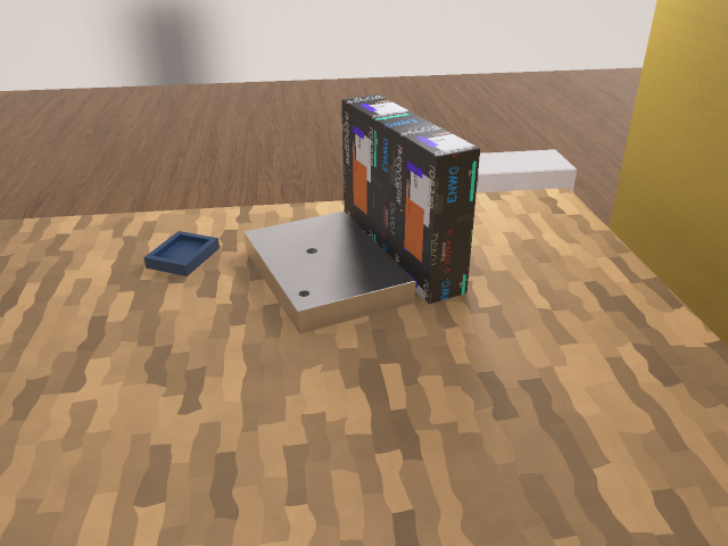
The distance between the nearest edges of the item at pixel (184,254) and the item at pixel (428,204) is 0.184 meters.
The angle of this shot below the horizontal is 31°.
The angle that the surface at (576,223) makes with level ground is 0°.
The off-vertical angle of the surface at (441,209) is 0°.
